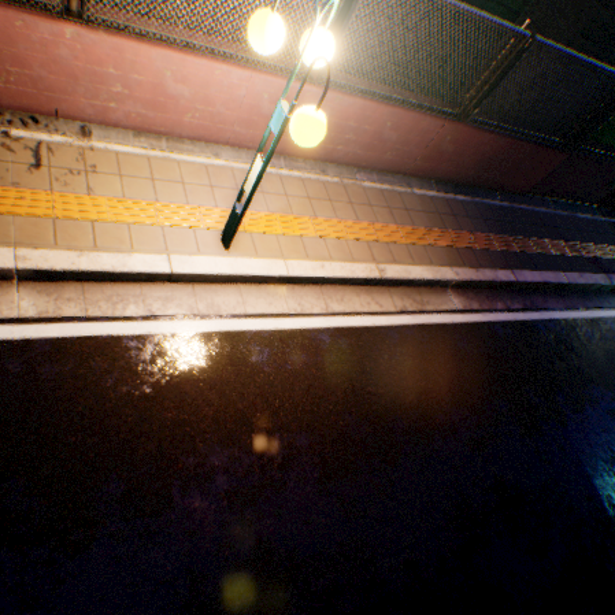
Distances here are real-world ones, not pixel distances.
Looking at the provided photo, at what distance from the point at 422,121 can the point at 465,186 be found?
6.66ft

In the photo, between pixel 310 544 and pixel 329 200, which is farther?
pixel 329 200

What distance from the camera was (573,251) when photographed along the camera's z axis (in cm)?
878

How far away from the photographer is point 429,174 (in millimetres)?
7581

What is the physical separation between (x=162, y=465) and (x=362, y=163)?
5.20 metres

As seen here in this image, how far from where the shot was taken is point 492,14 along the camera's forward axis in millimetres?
21306

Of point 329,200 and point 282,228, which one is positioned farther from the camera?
point 329,200

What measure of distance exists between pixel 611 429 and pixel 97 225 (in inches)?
296

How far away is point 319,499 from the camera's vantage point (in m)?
4.05

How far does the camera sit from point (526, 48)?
19.8ft

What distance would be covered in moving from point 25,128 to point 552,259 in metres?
8.20

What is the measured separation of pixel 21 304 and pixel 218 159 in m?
3.01

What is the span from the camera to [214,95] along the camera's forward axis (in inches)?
204

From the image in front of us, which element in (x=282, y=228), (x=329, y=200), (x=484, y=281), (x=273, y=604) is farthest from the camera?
(x=484, y=281)

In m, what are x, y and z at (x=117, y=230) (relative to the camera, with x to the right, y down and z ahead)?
(-1.94, -0.77, 4.41)

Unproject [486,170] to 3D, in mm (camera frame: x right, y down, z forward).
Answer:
(2983, -2253, 7964)

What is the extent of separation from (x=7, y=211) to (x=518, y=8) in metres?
24.3

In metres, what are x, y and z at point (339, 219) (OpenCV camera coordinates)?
(0.40, -1.15, 6.14)

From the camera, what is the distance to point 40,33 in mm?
4118

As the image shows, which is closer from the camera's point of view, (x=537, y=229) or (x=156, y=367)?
(x=156, y=367)

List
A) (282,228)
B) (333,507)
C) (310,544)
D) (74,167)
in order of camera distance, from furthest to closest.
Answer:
(282,228) → (74,167) → (333,507) → (310,544)

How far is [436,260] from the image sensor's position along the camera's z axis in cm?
665

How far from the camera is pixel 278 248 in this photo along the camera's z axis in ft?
17.5
